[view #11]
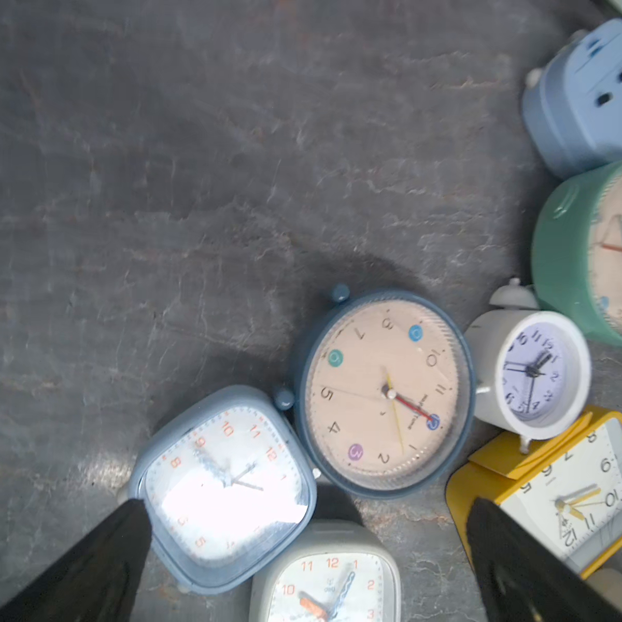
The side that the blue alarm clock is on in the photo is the right.
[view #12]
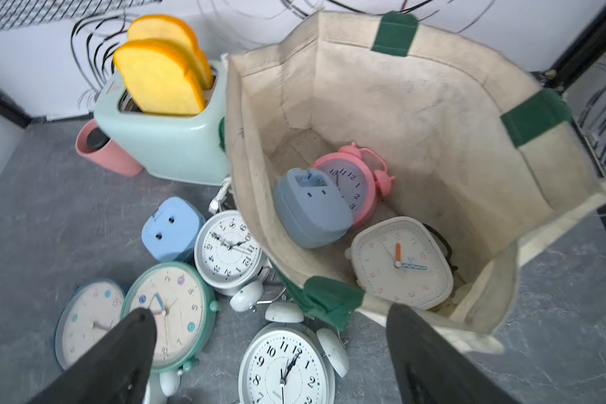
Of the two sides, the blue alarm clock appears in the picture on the left.
